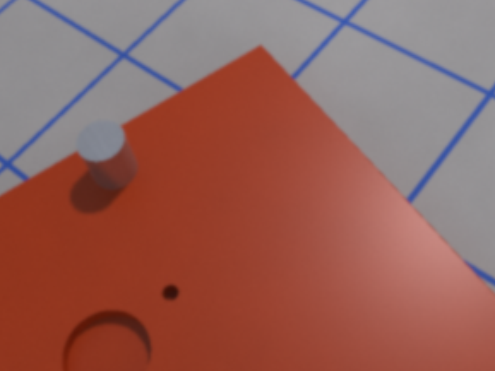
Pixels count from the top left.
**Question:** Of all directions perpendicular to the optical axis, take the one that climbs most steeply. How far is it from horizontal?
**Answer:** 30 deg

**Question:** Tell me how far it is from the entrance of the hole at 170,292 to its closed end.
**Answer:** 0.4 centimeters

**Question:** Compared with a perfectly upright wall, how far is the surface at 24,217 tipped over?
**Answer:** 90 deg

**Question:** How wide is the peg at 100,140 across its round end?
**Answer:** 1.3 centimeters

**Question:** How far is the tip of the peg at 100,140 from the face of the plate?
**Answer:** 1.6 centimeters

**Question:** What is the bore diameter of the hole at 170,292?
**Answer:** 0.5 centimeters

